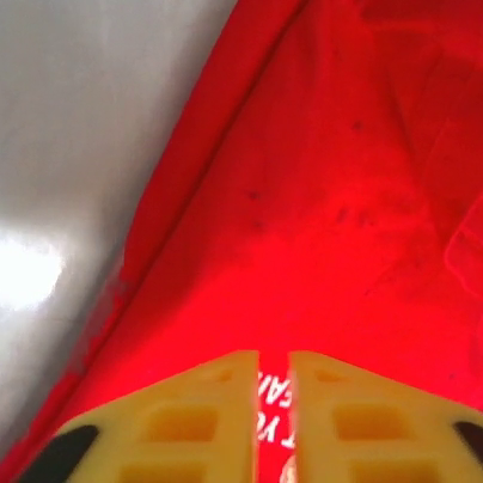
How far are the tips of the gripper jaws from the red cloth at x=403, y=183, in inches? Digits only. 2.6
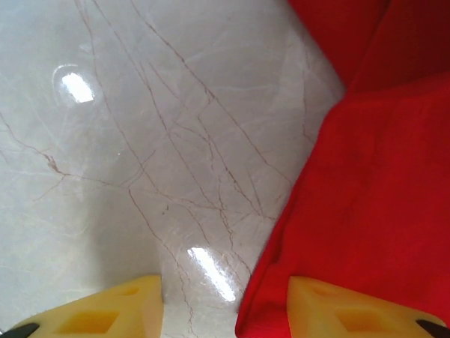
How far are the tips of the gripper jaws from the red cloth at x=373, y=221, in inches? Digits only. 1.9
